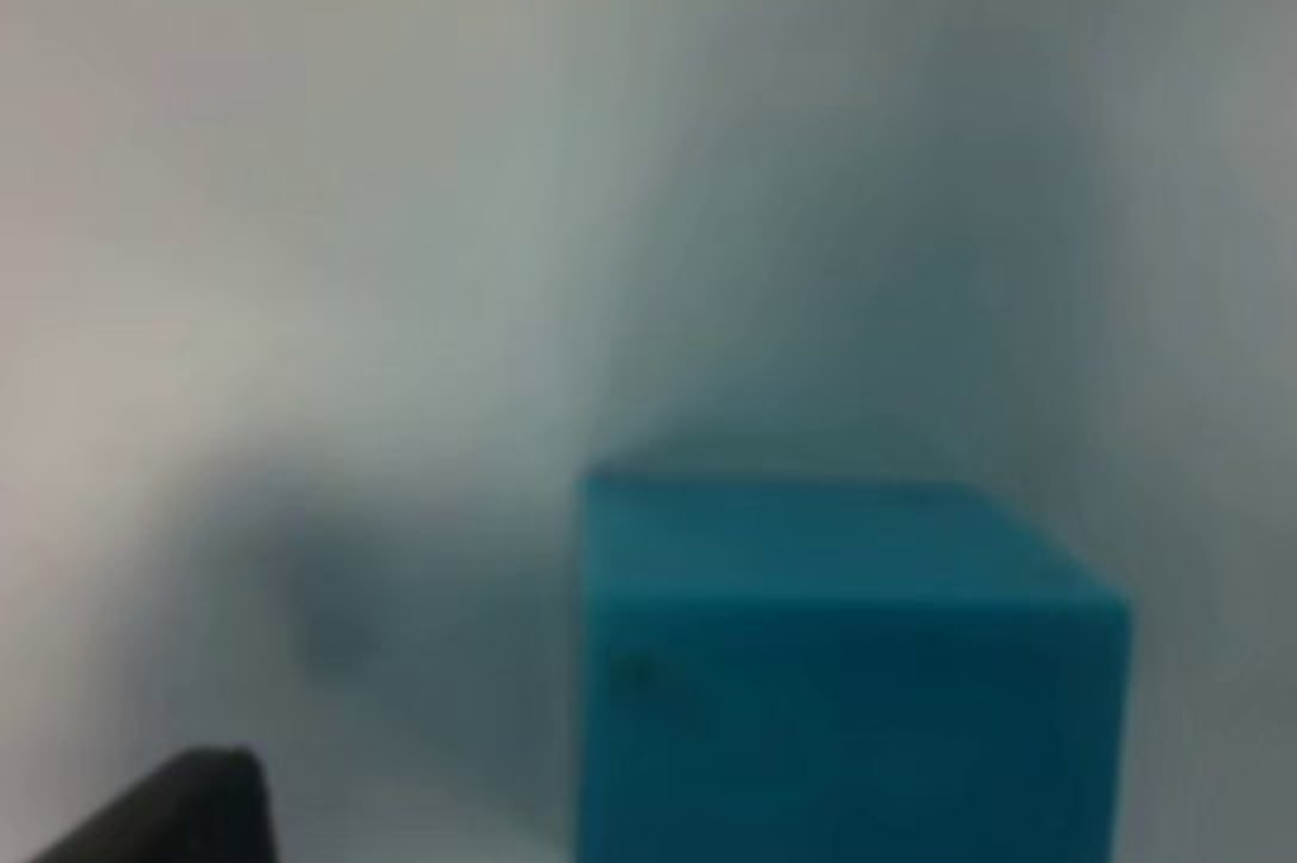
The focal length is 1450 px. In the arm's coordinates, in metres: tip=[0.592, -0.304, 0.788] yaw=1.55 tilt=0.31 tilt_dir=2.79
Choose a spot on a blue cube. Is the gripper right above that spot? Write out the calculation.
Blue cube: pixel (847, 735)
Spot straight below the gripper: (798, 797)
Error right in the picture ≈ 0.001 m
Error up in the picture ≈ 0.011 m
Picture right, in the arm's axes = (cos(yaw), sin(yaw)) = (cos(1.55), sin(1.55)) = (0.021, 1.000)
Picture up, in the arm's axes = (-sin(yaw), cos(yaw)) = (-1.000, 0.021)
Move = error right × picture right + error up × picture up = 0.001 × (0.021, 1.000) + 0.011 × (-1.000, 0.021) = (-0.011, 0.001) m
Goal = tip + move = (0.592, -0.304) + (-0.011, 0.001) = (0.581, -0.303) m
Distance to move = √((-0.011)² + 0.001²) = 0.011 m
Lined up (within 0.02 m)? 0.011 < 0.02, so yes
